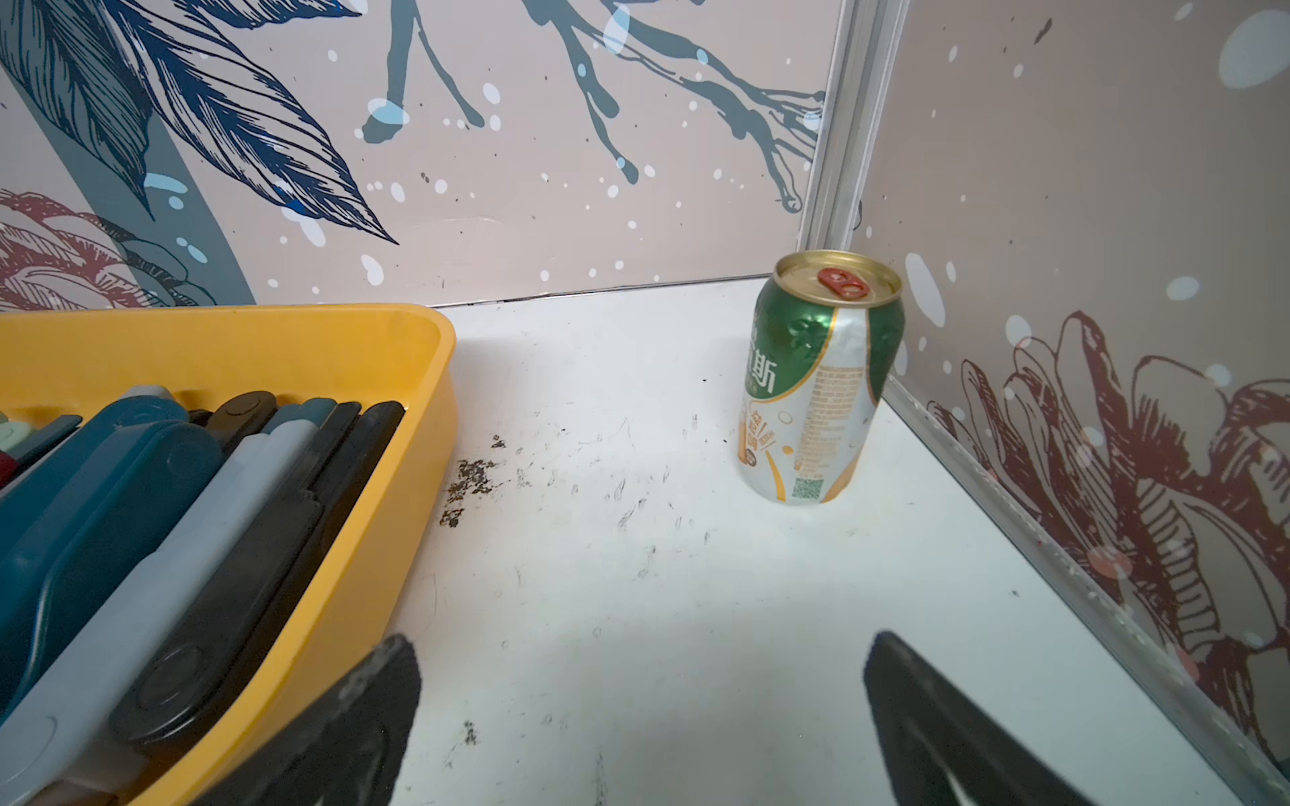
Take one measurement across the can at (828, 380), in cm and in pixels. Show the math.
Actual size ≈ 6.0 cm
Edges: (749, 355), (880, 397)
Size in pixels = √((880 − 749)² + (397 − 355)²) = 138 px
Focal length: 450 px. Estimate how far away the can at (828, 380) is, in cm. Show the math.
Depth = focal length × actual size ÷ size in pixels = 450 × 6.0 ÷ 138 = 19.6 cm
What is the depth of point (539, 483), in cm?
26.6
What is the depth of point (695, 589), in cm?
21.7
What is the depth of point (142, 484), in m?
0.177
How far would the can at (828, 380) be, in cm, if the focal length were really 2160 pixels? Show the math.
Depth = focal length × actual size ÷ size in pixels = 2160 × 6.0 ÷ 138 = 93.9 cm
